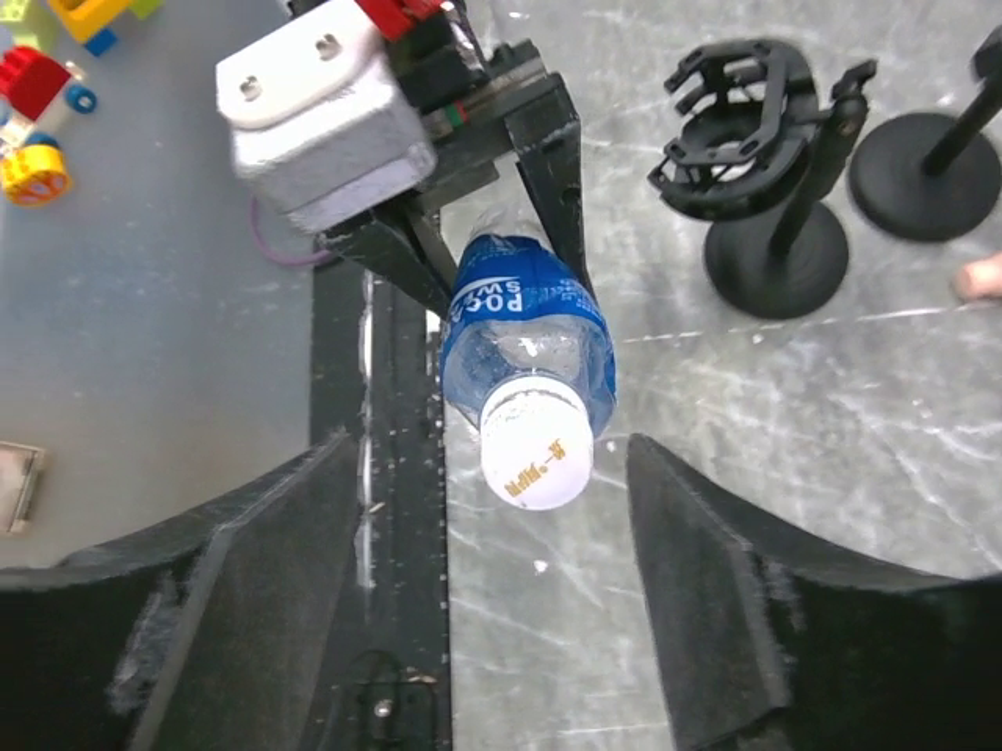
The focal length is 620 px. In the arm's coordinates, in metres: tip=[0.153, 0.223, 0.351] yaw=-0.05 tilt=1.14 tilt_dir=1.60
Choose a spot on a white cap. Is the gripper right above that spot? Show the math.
White cap: pixel (537, 441)
Going straight down, the gripper lands at: (497, 453)
Error right in the image ≈ 0.010 m
Error up in the image ≈ 0.002 m
Image right, in the arm's axes = (cos(yaw), sin(yaw)) = (cos(-0.05), sin(-0.05)) = (0.999, -0.050)
Image up, in the arm's axes = (-sin(yaw), cos(yaw)) = (0.050, 0.999)
Move = error right · image right + error up · image up = 0.010 · (0.999, -0.050) + 0.002 · (0.050, 0.999) = (0.010, 0.001) m
New position = tip + move = (0.153, 0.223) + (0.010, 0.001) = (0.163, 0.224) m
Distance to move = √(0.010² + 0.001²) = 0.010 m
Lined up (within 0.02 m)? 0.010 < 0.02, so yes
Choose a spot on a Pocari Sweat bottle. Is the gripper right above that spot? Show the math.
Pocari Sweat bottle: pixel (526, 348)
Going straight down, the gripper lands at: (497, 453)
Error right in the image ≈ 0.004 m
Error up in the image ≈ 0.033 m
Image right, in the arm's axes = (cos(yaw), sin(yaw)) = (cos(-0.05), sin(-0.05)) = (0.999, -0.050)
Image up, in the arm's axes = (-sin(yaw), cos(yaw)) = (0.050, 0.999)
Move = error right · image right + error up · image up = 0.004 · (0.999, -0.050) + 0.033 · (0.050, 0.999) = (0.006, 0.033) m
New position = tip + move = (0.153, 0.223) + (0.006, 0.033) = (0.159, 0.256) m
Distance to move = √(0.006² + 0.033²) = 0.034 m
Lined up (within 0.02 m)? 0.034 ≥ 0.02, so no
